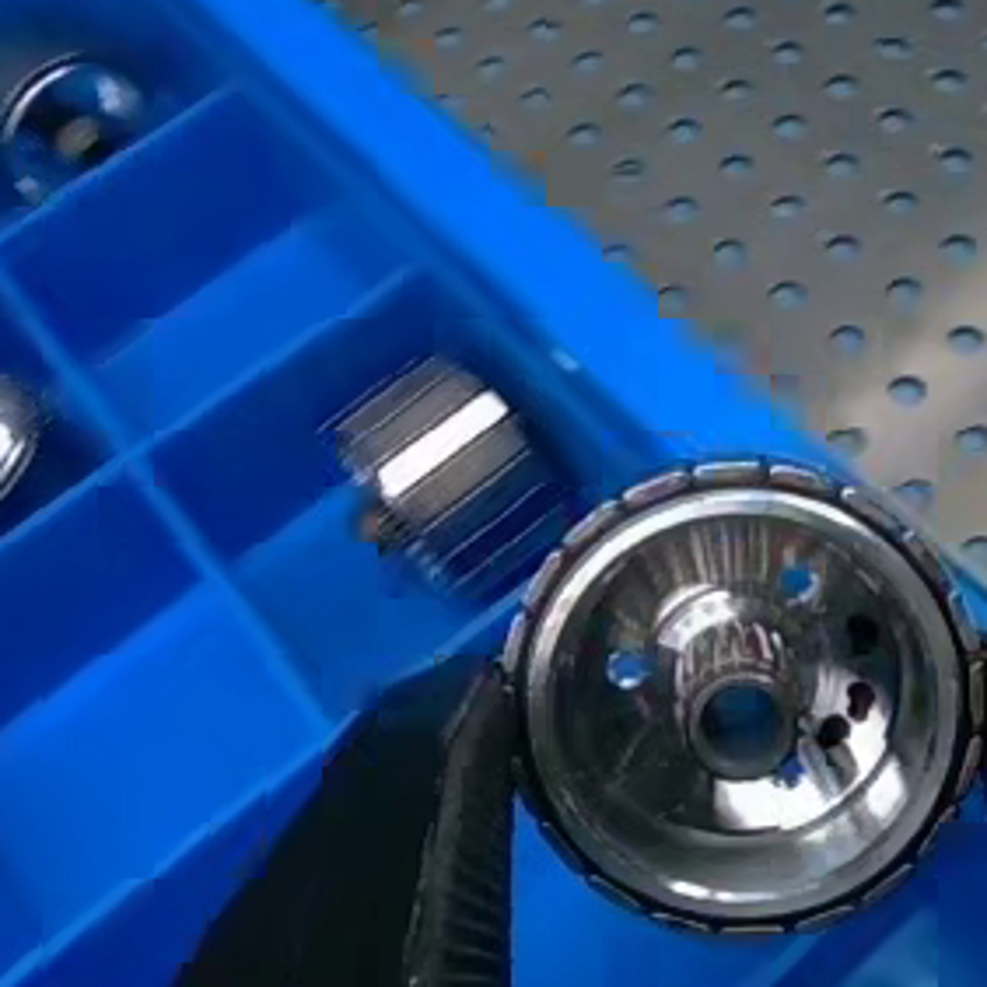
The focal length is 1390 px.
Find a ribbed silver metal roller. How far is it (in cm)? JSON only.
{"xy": [736, 645], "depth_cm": 10.7}
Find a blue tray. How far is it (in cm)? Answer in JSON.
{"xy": [68, 722], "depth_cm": 21.4}
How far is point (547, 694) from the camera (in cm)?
10.6
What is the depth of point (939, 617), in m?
0.106
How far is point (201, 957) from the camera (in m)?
0.071
